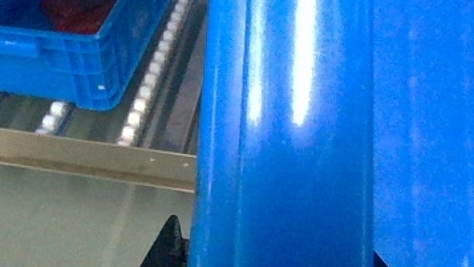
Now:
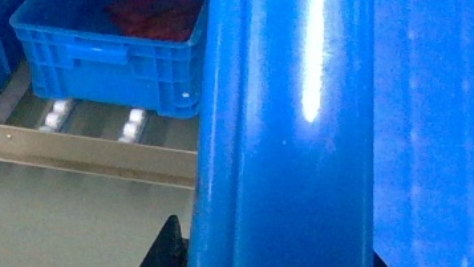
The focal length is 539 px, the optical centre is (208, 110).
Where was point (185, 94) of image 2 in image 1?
[100, 87]
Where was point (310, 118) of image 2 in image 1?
moved
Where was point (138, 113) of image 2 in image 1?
[59, 106]
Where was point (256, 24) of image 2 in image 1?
moved
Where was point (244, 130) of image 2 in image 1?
moved
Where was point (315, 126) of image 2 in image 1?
moved
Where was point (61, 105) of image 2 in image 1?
out of view
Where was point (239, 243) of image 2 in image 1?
on the gripper
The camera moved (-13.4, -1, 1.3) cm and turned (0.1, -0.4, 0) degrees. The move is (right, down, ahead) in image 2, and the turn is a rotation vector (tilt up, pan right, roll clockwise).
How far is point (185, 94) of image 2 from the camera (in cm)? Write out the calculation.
Same point in image 1: (100, 87)
Lens distortion: small
Without the rotation = (100, 87) rotated by (-0.1, 0.4, 0) degrees = (104, 88)
Parallax in x = 104 - 185 = -81 px
Pixels from centre = 104 - 208 = -104 px
Depth = (focal length · move right - pixels from centre · move ahead) / parallax = (539 · (-13.4) - (-104) · 1.3) / (-81) = (-7222.6 - (-135.2)) / (-81) = -7087.4 / (-81) = 87.5 cm
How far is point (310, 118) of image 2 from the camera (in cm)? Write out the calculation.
Same point in image 1: it moved, so can't triangulate
Depth by eye ≈ 6.7 cm
